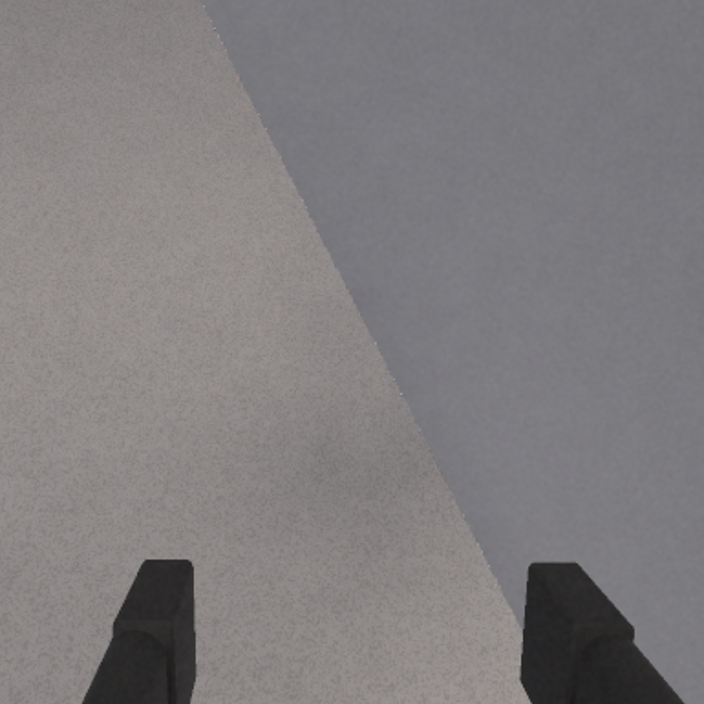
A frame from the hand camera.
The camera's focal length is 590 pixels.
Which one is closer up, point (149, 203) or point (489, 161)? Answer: point (149, 203)
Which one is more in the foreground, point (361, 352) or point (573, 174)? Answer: point (361, 352)
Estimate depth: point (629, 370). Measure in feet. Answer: 5.3 ft
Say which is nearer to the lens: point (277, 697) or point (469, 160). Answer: point (277, 697)
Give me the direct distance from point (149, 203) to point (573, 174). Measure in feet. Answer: 6.7 ft
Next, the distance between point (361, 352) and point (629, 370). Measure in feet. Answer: 4.6 ft
